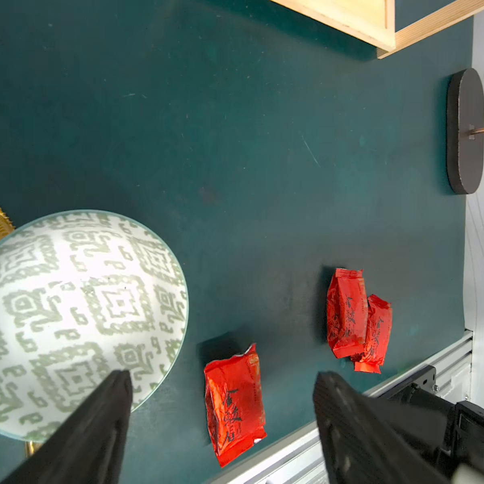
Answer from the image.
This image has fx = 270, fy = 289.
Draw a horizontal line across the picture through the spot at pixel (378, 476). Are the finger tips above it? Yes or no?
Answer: Yes.
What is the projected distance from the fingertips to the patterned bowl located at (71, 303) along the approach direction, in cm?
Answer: Approx. 8.2 cm.
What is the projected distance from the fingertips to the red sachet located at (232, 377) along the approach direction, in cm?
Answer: Approx. 9.9 cm.
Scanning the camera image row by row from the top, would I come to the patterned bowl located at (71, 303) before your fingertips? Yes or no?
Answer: Yes.
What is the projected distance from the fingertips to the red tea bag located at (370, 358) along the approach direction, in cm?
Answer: Approx. 18.3 cm.
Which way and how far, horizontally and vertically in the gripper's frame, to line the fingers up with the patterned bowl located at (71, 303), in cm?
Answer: To line the gripper up with the patterned bowl located at (71, 303) in its own frame, it should move 10.3 cm left and 3.3 cm down.
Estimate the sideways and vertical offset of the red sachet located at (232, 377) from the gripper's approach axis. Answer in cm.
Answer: The in-plane displacement from the gripper axis to the red sachet located at (232, 377) amounts to 0.7 cm right and 12.7 cm down.
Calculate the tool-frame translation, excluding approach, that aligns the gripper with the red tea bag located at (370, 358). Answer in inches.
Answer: The sideways and vertical offset from the gripper's axis to the red tea bag located at (370, 358) is 7.4 in right and 8.1 in down.
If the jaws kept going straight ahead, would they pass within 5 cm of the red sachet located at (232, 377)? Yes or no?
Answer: No
